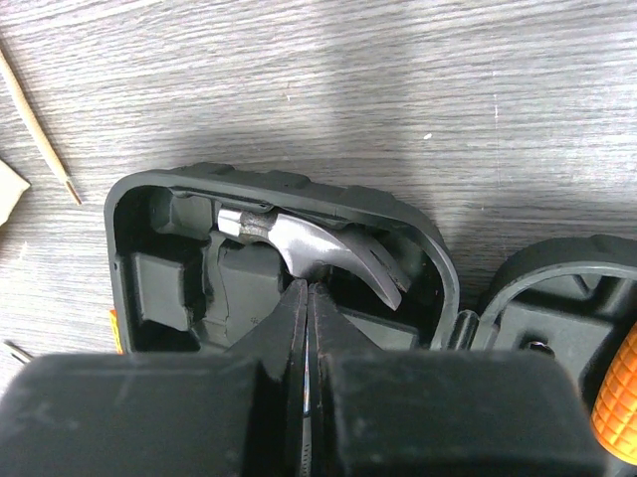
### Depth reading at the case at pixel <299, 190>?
~0.13 metres

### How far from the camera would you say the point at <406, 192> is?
~0.15 metres

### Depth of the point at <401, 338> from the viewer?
~0.15 metres

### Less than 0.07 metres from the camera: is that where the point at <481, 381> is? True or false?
true

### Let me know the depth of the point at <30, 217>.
~0.23 metres

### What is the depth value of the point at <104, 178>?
~0.20 metres

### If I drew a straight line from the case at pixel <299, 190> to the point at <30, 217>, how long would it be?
~0.19 metres

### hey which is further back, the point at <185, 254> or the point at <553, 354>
the point at <185, 254>

